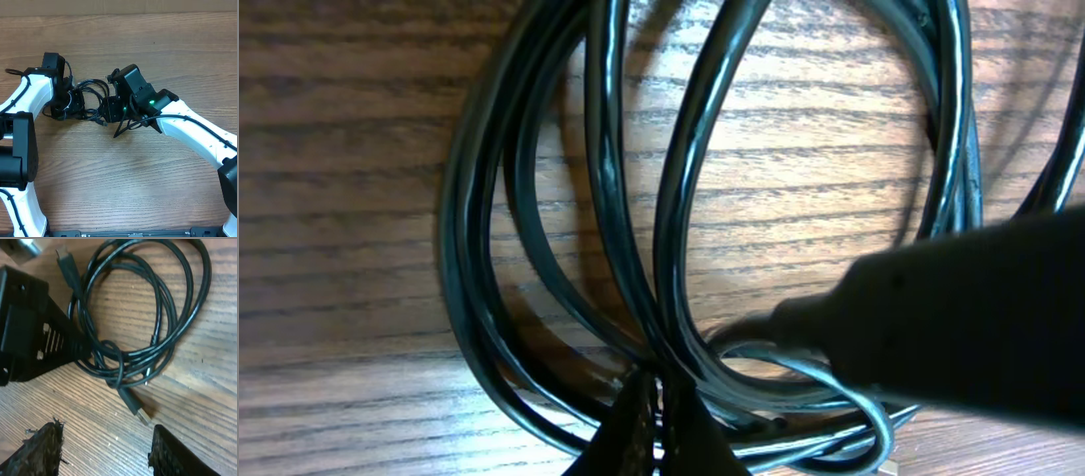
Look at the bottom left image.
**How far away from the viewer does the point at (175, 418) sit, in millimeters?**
The camera is 181 millimeters from the point at (175, 418).

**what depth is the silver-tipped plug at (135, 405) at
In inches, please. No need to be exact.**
Estimated at 7 inches.

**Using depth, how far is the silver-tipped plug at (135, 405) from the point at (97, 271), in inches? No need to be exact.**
Estimated: 5 inches.

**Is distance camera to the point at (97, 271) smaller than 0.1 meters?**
no

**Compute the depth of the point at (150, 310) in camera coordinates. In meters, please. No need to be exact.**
Estimated at 0.19 meters.

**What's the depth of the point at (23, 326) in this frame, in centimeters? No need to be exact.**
Looks like 12 centimeters.

